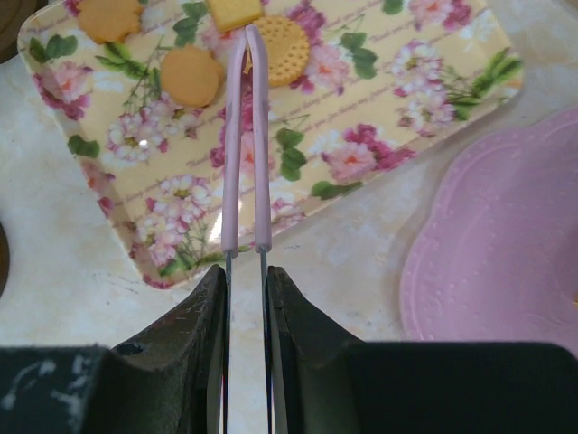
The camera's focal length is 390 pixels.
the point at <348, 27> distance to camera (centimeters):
28.0
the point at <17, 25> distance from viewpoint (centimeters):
25.9
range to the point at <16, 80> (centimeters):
26.7
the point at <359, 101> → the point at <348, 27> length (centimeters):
5.4
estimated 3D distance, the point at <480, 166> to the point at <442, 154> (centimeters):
2.5
